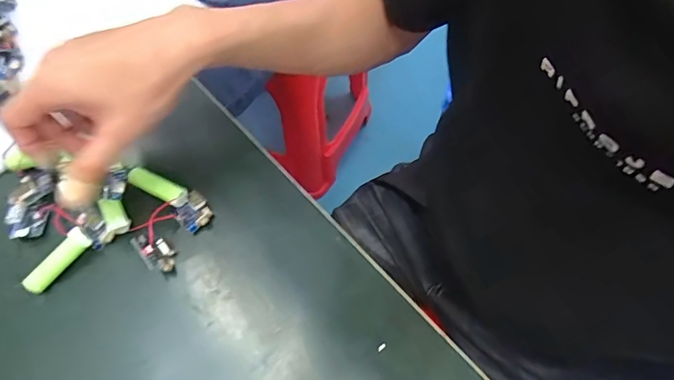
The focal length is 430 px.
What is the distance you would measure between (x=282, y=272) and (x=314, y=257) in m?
0.03

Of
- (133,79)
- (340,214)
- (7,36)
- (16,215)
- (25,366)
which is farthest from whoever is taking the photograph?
(340,214)

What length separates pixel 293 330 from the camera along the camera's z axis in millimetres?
308

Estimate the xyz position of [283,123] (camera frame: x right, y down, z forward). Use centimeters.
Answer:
(-12.3, -15.2, 99.7)

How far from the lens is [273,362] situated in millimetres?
299

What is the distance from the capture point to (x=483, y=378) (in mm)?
294

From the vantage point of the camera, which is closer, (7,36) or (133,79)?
(133,79)

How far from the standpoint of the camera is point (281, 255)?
329mm

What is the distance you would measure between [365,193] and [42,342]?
39.8 centimetres

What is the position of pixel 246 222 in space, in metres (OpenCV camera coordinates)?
(-0.071, 0.025, 0.342)

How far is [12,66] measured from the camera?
38.4cm

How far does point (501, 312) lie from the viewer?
0.45 m

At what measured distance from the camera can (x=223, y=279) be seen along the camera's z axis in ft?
1.05

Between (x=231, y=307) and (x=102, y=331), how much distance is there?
3.55 inches

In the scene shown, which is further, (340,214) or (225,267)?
(340,214)

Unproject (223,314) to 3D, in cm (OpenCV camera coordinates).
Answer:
(-8.1, 8.9, 31.0)

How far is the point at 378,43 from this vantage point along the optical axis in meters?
0.40

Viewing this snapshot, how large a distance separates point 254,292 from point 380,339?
0.10 metres

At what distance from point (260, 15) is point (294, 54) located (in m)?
0.04

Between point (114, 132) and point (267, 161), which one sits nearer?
point (114, 132)

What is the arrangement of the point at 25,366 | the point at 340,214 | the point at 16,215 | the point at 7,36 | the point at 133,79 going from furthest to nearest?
the point at 340,214, the point at 7,36, the point at 16,215, the point at 25,366, the point at 133,79

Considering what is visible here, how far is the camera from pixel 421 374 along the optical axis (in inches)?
11.61

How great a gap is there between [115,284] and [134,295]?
0.02 meters
